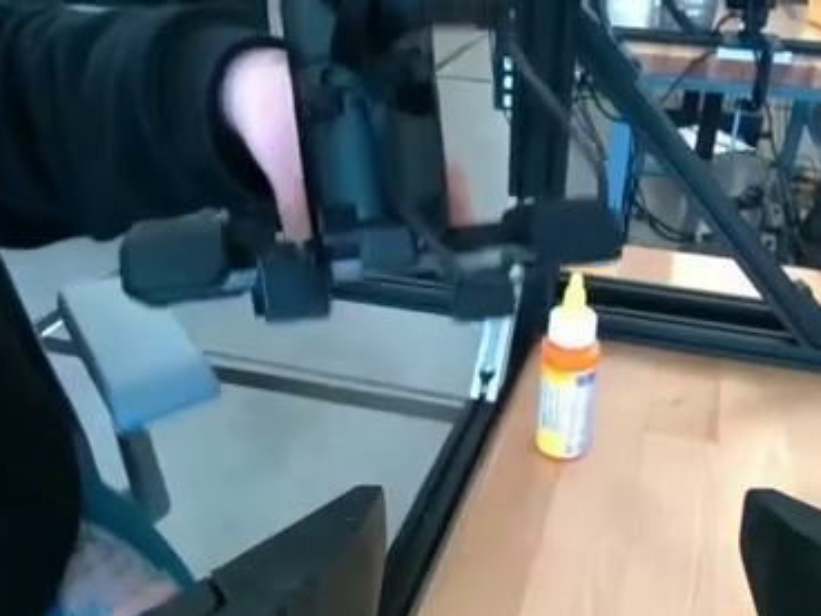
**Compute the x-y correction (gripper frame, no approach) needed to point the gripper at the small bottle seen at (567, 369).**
right by 2.7 cm, down by 7.8 cm

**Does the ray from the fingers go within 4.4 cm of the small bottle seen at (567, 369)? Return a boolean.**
false

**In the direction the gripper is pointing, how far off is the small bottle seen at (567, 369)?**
30.5 cm

